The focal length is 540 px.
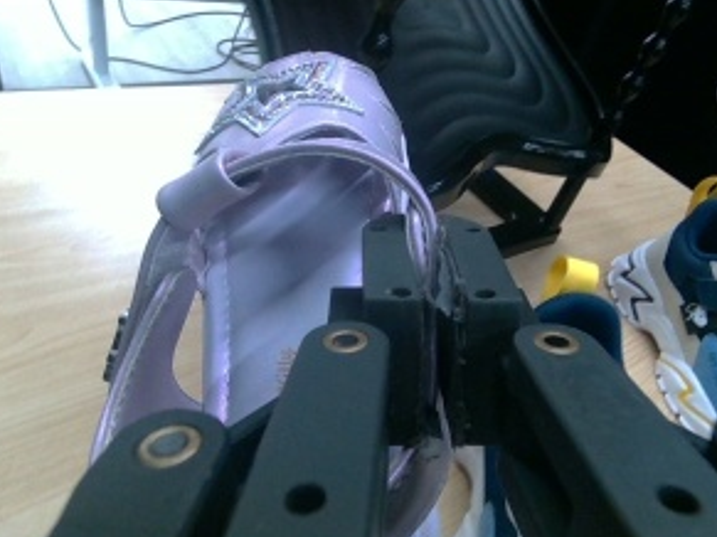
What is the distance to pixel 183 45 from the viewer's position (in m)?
2.04

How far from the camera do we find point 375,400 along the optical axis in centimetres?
6.4

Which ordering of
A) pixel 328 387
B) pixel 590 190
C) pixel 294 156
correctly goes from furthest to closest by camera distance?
pixel 590 190 → pixel 294 156 → pixel 328 387

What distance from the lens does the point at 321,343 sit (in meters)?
0.08

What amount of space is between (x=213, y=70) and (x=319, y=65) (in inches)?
77.72

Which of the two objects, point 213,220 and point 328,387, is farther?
point 213,220

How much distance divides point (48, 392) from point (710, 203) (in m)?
0.44

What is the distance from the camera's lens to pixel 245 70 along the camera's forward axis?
2.02 metres

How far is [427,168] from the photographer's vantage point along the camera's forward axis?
309 mm

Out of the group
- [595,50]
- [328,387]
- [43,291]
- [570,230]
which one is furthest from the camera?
[595,50]

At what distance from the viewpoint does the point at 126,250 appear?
35.6cm

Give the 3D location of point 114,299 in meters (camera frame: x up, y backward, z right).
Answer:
(-0.018, -0.326, -0.145)

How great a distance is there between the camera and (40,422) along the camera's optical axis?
0.26 metres

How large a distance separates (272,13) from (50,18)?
6.215 ft

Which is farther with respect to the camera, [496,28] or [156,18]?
[156,18]

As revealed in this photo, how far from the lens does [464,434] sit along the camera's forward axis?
86mm

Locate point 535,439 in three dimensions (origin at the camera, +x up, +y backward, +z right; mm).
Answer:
(-24, -72, 25)

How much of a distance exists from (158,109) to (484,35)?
0.955 ft

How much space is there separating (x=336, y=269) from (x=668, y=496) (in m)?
0.08

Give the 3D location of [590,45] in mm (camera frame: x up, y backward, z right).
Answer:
(641, -1495, 667)

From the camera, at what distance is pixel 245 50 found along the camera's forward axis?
213.3 cm

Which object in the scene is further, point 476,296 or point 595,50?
point 595,50

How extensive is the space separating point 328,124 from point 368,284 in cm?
6.0
